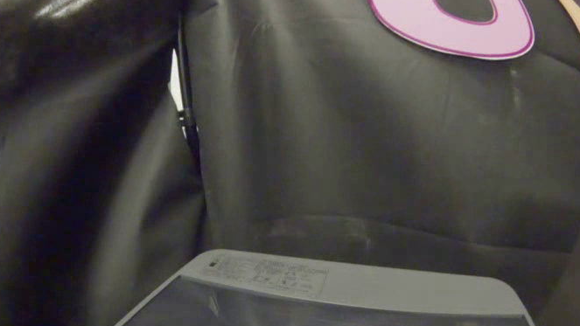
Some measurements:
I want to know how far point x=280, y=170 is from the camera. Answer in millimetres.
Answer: 282 mm
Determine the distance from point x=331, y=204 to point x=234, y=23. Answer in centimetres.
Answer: 23.9 cm
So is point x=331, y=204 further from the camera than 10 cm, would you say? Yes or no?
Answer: yes
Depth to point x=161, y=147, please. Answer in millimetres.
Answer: 284 mm
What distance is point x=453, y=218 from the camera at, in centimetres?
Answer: 24.3 cm
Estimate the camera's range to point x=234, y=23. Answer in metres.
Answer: 0.268 m
